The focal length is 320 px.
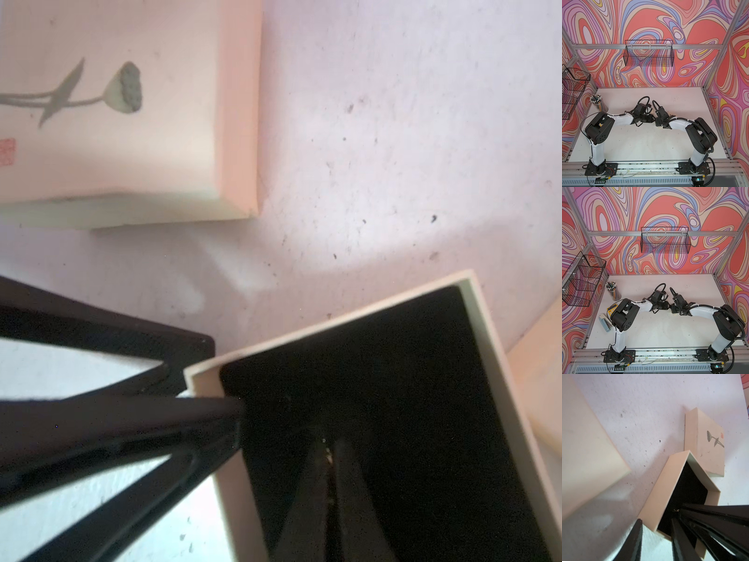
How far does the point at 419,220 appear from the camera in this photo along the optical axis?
0.113m

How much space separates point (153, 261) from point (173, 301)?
0.020m

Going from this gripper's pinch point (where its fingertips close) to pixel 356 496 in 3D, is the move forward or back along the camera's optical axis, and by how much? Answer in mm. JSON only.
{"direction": "back", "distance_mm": 24}

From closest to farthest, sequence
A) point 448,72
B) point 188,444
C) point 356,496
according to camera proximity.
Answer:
point 356,496, point 188,444, point 448,72

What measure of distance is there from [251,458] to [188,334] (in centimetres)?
4.6

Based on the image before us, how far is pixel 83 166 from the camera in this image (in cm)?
11.6

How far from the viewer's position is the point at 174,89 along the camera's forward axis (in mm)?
108

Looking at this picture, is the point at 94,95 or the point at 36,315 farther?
the point at 94,95

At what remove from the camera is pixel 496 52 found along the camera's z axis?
0.109m

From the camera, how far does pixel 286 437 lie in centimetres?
10.8

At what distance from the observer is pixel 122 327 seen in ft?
0.343

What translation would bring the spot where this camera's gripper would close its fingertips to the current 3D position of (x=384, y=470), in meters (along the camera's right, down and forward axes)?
(0.017, 0.005, 0.002)

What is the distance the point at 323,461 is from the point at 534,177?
115mm

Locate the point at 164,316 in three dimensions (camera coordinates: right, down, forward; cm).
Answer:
(-4.8, 1.4, 14.4)

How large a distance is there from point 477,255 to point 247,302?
9.1 cm

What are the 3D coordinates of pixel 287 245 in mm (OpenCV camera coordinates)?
(4, -13, 128)

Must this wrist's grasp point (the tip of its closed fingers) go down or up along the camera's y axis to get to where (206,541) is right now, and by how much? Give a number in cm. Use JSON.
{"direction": "down", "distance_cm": 4.4}

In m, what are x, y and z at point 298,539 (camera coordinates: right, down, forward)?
(0.004, 0.047, 0.061)

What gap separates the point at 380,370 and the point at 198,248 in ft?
0.290

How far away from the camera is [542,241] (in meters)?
0.098

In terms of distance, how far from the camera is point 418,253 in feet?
0.367

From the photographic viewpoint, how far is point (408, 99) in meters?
0.118

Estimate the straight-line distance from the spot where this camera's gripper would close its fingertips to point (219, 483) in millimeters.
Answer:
38

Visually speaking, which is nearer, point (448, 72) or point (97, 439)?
point (97, 439)

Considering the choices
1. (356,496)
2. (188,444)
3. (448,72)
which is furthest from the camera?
(448,72)

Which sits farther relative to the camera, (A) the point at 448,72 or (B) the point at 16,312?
(A) the point at 448,72

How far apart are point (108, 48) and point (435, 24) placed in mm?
121
